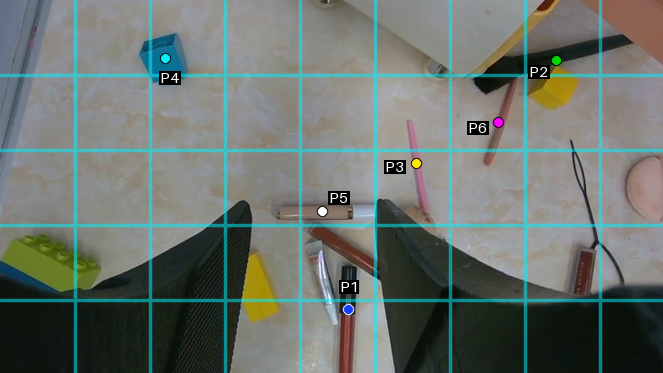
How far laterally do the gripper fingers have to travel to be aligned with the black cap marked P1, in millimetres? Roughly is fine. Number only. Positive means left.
-30
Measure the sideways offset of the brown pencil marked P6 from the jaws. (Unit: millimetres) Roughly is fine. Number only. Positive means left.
-171
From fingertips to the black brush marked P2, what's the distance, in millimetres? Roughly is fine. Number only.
328
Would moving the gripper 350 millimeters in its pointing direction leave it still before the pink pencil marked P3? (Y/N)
N
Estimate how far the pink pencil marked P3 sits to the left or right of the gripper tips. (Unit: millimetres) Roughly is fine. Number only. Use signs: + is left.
-93
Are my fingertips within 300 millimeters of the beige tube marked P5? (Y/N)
Y
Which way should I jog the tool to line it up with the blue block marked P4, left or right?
left
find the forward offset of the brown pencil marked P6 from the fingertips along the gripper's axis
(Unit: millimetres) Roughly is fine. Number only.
176
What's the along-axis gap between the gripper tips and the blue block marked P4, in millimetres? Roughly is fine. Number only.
204
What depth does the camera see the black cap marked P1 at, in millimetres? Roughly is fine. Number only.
326
